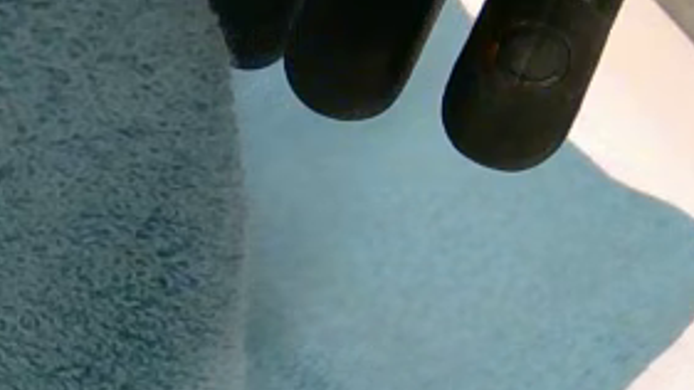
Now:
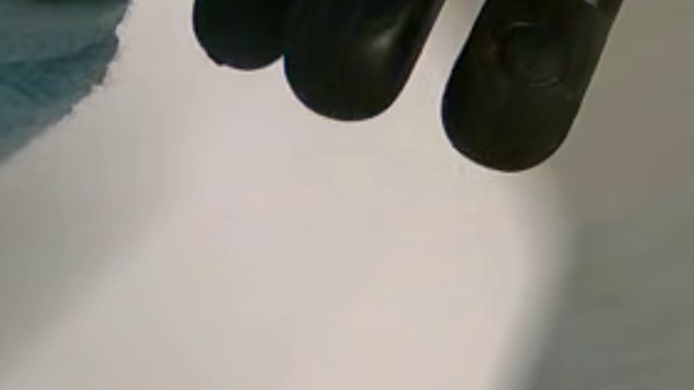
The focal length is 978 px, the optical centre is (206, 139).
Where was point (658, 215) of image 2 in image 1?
out of view
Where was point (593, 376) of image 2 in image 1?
out of view
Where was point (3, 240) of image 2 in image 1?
out of view
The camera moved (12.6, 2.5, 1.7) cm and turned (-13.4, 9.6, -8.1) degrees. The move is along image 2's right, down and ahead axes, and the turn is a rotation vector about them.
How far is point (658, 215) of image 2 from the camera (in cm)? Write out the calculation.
Same point in image 1: out of view, so can't triangulate
Depth ≈ 64.9 cm
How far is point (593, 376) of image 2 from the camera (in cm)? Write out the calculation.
Same point in image 1: out of view, so can't triangulate
Depth ≈ 72.4 cm
